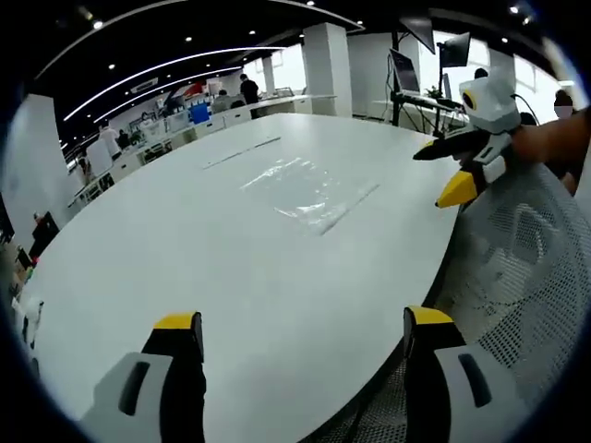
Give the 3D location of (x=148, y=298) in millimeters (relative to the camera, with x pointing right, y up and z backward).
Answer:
(-203, -101, -186)

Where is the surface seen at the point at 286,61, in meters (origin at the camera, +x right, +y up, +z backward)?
(-0.440, 4.981, -4.500)

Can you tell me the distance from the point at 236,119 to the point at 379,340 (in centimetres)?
274.7

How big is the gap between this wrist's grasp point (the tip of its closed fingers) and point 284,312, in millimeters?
64

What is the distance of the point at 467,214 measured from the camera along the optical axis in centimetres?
24.7

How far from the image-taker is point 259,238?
0.850 ft

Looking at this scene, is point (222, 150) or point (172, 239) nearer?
point (172, 239)

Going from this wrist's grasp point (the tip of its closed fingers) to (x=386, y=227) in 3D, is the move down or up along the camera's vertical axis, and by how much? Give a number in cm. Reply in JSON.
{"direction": "up", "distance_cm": 4.4}

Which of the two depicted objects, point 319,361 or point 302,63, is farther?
point 302,63

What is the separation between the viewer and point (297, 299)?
185 millimetres

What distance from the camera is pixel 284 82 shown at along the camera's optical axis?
4.957 m

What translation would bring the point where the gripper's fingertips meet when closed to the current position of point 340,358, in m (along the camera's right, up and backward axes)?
(0.036, -0.064, -0.010)

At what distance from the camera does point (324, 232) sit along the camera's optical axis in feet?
0.842

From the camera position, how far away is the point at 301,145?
0.555m

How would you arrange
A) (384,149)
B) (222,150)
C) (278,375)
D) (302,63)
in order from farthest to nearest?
(302,63) → (222,150) → (384,149) → (278,375)

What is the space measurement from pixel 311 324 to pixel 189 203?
33.9cm

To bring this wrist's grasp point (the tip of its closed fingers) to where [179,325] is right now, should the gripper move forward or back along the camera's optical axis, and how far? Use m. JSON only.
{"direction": "back", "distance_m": 0.049}

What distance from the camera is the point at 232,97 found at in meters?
3.386

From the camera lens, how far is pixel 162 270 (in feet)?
0.733

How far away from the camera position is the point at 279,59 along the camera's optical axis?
459.3 centimetres

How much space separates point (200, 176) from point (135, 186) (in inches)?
14.34

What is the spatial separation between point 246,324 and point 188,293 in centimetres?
8.7

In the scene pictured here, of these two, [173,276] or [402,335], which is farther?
[173,276]

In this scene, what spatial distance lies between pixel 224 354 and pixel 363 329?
130 mm

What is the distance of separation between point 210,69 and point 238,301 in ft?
25.218

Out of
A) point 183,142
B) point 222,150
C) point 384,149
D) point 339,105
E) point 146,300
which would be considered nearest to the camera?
point 146,300

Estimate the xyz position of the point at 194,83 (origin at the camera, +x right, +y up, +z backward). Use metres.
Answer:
(-3.656, 4.775, -4.677)
